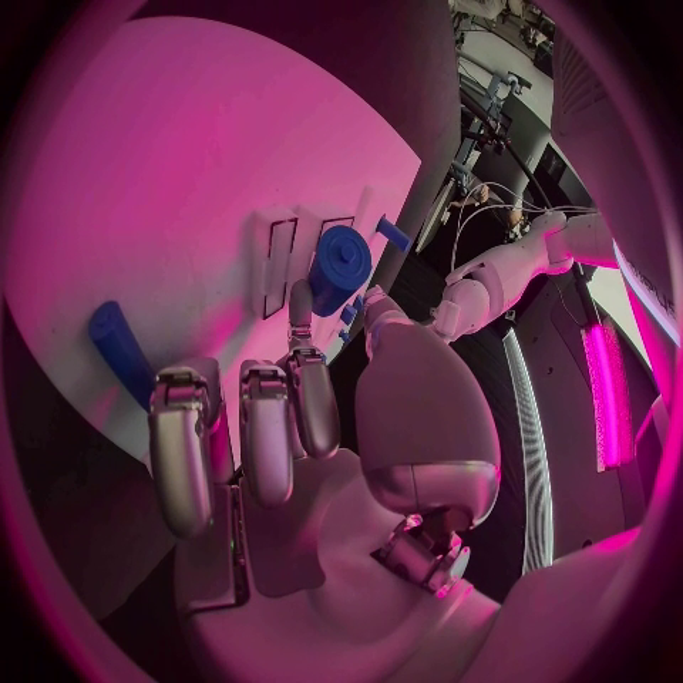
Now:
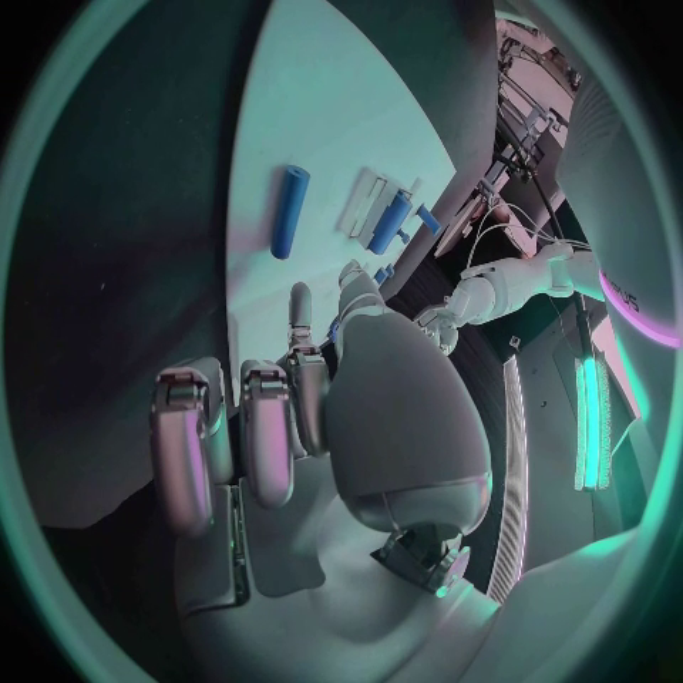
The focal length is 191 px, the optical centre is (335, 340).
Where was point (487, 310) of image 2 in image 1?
[482, 316]
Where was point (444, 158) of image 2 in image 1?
[404, 151]
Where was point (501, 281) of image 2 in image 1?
[493, 277]
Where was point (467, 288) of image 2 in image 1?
[455, 296]
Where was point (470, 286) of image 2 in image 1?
[458, 294]
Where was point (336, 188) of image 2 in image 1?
[213, 275]
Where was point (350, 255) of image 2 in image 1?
hidden
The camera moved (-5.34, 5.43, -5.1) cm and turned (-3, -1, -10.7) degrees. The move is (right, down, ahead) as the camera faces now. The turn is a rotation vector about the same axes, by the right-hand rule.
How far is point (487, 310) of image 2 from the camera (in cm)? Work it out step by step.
Match in image 1: (482, 316)
Lens distortion: too large to triangulate
Depth ≈ 34.3 cm
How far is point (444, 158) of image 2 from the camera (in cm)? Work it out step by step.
Match in image 1: (404, 151)
Lens distortion: too large to triangulate
Depth ≈ 20.3 cm
